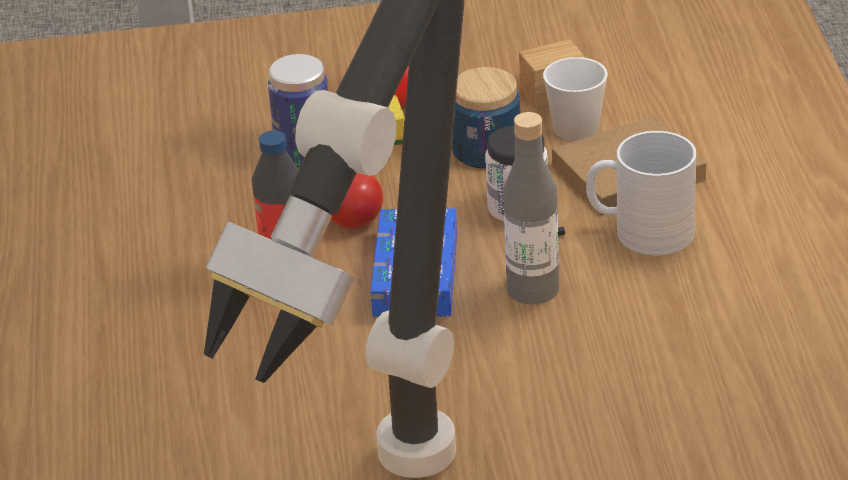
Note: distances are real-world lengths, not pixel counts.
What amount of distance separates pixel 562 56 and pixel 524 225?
1.439 ft

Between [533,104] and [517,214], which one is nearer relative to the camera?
[517,214]

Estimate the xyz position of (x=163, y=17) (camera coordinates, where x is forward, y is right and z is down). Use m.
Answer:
(4.172, -0.449, -0.383)

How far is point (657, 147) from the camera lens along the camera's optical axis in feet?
9.27

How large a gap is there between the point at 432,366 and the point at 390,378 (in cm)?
5.6

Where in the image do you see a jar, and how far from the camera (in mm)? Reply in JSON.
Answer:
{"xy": [482, 111], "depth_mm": 2919}

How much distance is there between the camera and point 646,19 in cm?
323.3

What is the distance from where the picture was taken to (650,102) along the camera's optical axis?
3.07 meters

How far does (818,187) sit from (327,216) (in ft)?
3.06

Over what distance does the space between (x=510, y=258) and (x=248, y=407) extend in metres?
0.34

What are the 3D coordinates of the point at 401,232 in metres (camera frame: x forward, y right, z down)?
(2.398, -0.022, -0.007)

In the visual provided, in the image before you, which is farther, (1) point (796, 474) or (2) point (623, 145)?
(2) point (623, 145)

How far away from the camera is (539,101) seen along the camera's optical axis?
3.06 m

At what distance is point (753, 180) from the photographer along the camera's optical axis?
292.1 cm

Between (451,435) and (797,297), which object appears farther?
(797,297)

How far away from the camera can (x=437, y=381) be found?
2.46 m

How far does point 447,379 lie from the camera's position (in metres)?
2.65

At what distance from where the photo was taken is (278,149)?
2.72 m

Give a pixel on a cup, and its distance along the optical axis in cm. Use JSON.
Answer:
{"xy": [575, 96], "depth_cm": 295.6}
